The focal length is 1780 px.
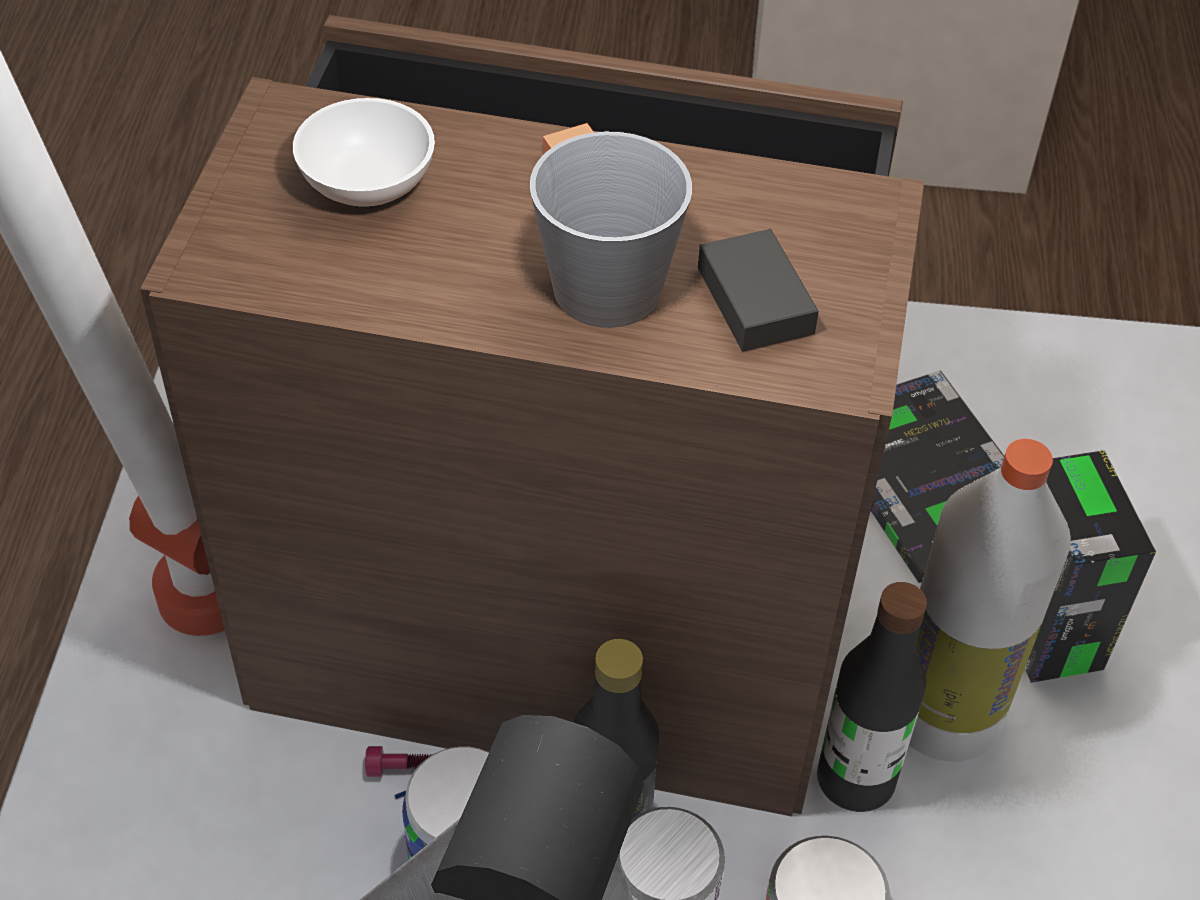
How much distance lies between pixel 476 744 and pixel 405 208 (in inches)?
17.79

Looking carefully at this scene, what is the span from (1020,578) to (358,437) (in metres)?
0.44

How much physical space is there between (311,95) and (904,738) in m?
0.60

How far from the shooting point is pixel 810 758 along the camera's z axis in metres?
1.26

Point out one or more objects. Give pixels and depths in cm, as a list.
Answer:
- bottle [875,706]: 121.3 cm

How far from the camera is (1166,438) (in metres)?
1.56

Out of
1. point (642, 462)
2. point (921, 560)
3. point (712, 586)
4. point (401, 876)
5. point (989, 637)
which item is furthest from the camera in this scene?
point (921, 560)

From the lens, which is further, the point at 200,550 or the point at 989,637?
the point at 200,550

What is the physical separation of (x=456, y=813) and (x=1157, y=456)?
0.72m

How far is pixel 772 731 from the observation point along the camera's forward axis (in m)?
1.23

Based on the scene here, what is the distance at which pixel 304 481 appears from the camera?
1.12 m

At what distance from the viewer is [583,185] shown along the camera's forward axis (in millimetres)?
1013

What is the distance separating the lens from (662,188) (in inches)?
39.41

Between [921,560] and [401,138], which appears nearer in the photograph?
[401,138]

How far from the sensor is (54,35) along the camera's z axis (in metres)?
2.89

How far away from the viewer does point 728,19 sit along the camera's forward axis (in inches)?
116.48

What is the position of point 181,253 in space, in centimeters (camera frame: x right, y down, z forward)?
(-24.5, -11.5, 104.1)

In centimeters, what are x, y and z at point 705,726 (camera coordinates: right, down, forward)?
(7.4, 19.4, 124.7)
